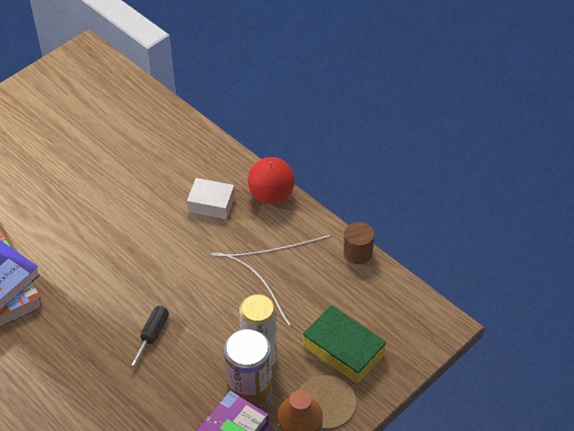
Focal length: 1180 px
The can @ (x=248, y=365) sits 1.66 m from the camera.
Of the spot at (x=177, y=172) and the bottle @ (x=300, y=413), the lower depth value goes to the bottle @ (x=300, y=413).
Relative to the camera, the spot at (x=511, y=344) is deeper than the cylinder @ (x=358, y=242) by 1.06 m.
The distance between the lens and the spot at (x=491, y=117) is 3.44 m.
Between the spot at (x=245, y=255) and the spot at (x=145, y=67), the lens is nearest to the spot at (x=245, y=255).
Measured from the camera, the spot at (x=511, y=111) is 3.46 m away.
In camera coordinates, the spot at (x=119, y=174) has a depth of 2.05 m.
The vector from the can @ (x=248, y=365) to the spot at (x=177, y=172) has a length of 0.50 m.
